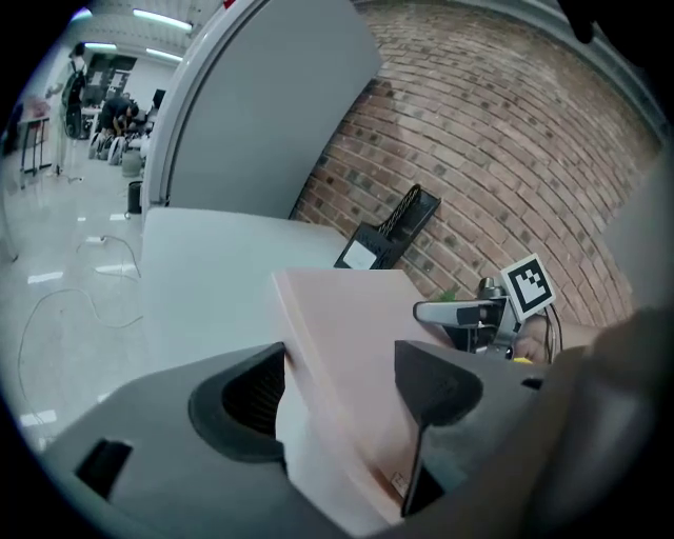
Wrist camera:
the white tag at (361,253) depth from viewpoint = 0.339 metres
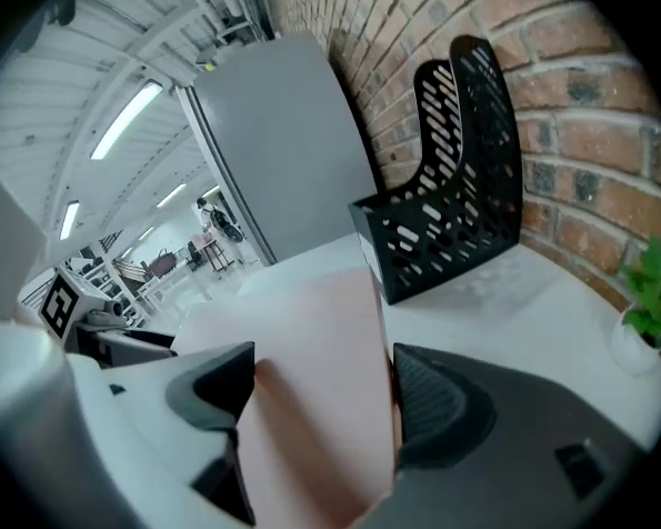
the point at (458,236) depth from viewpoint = 0.180 metres
